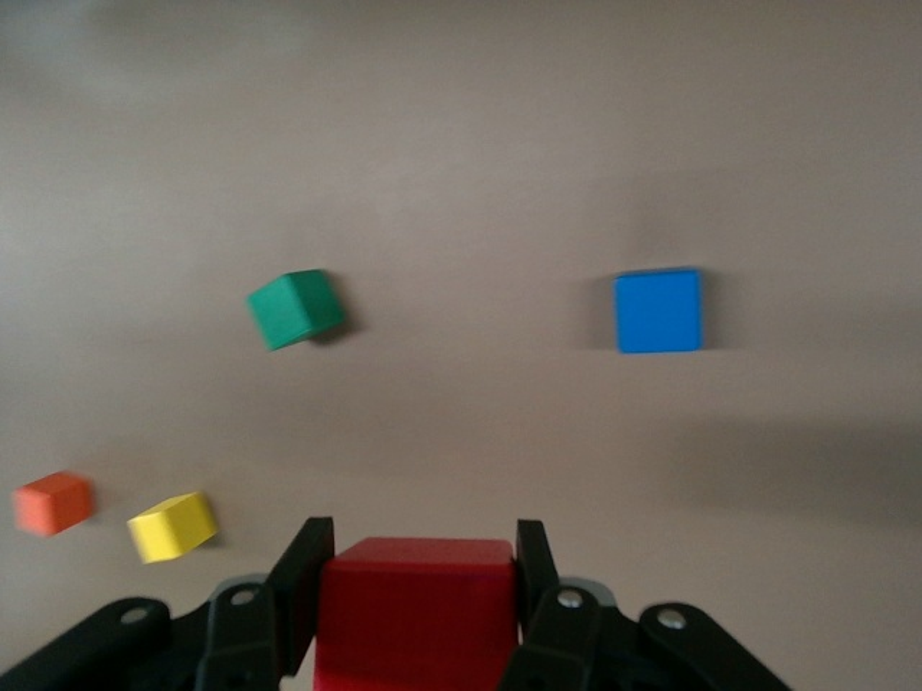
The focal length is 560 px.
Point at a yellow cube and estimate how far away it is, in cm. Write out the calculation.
Pixel: (175, 526)
Opposite edges: (163, 501), (183, 553)
Size in the image = √((183 − 163)² + (553 − 501)²) = 56 px
Real size ≈ 5.7 cm
Distance from the camera = focal length × real size ÷ size in the image = 560 × 5.7 ÷ 56 = 57.0 cm
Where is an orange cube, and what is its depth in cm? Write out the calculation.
Pixel: (52, 503)
Opposite edges: (43, 478), (64, 528)
Size in the image = √((64 − 43)² + (528 − 478)²) = 54 px
Real size ≈ 6.5 cm
Distance from the camera = focal length × real size ÷ size in the image = 560 × 6.5 ÷ 54 = 67.4 cm
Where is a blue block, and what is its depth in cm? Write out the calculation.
Pixel: (657, 303)
Opposite edges: (616, 312), (701, 309)
Size in the image = √((701 − 616)² + (312 − 309)²) = 85 px
Real size ≈ 5.0 cm
Distance from the camera = focal length × real size ÷ size in the image = 560 × 5.0 ÷ 85 = 32.9 cm
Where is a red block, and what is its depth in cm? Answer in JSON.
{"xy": [418, 612], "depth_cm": 14.6}
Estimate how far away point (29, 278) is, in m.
0.619
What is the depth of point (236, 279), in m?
0.516
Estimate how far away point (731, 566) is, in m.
0.408
